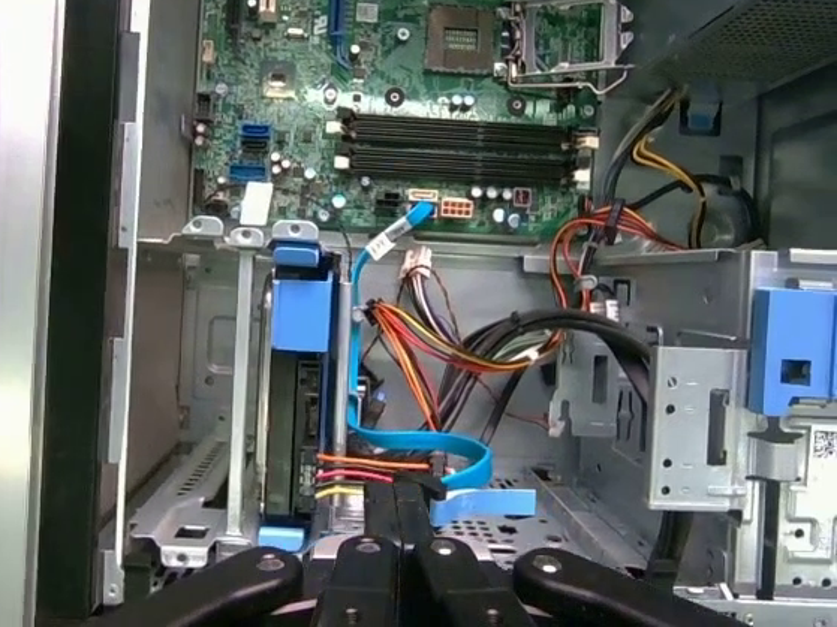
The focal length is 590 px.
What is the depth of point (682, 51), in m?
0.299
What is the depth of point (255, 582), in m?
0.097
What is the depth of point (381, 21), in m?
0.361
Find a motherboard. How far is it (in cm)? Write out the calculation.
Pixel: (363, 32)
Endpoints: (200, 55), (578, 75)
Apparent size = sqrt((578 - 200)^2 + (75 - 55)^2) = 379 px
True size ≈ 22.9 cm
Distance = focal length * true size / apparent size = 590 * 22.9 / 379 = 35.6 cm
